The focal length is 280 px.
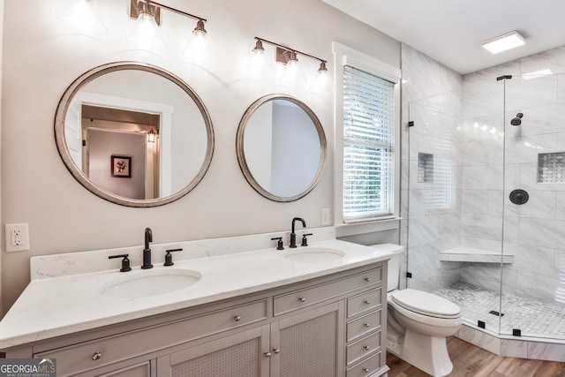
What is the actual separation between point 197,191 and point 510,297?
3529mm

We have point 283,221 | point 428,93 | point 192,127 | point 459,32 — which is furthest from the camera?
point 428,93

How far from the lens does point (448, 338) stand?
251 cm

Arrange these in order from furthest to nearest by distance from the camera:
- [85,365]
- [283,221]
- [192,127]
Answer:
1. [283,221]
2. [192,127]
3. [85,365]

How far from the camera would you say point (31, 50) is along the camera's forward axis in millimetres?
1213

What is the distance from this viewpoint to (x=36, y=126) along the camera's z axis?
4.01 feet

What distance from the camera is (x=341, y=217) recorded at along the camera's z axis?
7.31 ft

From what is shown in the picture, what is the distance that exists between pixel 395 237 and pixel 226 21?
7.49 ft

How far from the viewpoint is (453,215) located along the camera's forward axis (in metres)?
3.43

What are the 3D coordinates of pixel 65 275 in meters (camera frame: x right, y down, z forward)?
(-0.96, 0.38, 1.25)

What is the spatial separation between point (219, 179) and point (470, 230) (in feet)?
10.8

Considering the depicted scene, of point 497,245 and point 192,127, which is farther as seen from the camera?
point 497,245

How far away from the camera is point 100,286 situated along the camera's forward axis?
116 centimetres

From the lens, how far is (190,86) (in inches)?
62.3

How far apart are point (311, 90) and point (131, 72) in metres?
1.20

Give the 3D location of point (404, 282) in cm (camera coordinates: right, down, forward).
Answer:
(121, 92, 278)

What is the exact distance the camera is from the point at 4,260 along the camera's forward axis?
117 cm

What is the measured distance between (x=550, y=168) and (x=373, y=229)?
2.14 metres

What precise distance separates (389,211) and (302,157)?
1.12 metres

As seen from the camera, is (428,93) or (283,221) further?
(428,93)

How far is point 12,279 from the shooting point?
3.87ft

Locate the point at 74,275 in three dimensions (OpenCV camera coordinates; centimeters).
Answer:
(-93, 39, 126)

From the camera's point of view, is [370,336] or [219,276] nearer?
[219,276]
